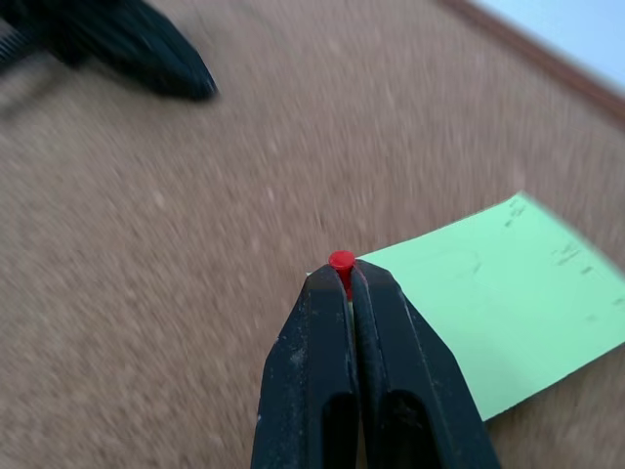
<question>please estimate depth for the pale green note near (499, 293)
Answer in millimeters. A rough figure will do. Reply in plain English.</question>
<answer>About 117 mm from the camera.</answer>
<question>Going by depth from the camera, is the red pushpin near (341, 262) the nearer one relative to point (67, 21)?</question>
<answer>Yes.</answer>
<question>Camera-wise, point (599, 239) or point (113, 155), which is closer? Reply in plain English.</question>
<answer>That's point (599, 239).</answer>
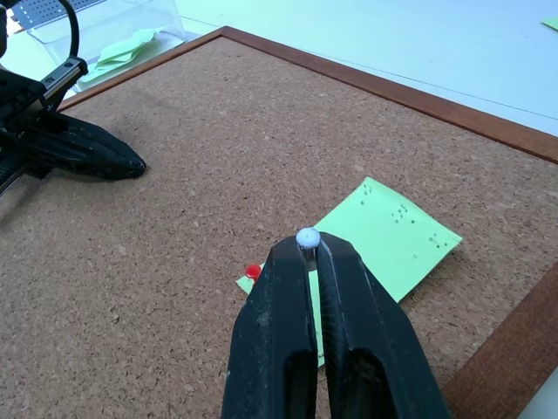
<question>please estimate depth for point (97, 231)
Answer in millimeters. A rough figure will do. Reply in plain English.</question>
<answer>About 193 mm from the camera.</answer>
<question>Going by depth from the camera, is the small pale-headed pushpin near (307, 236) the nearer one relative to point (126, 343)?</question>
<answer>Yes.</answer>
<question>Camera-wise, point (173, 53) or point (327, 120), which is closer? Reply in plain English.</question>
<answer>That's point (327, 120).</answer>
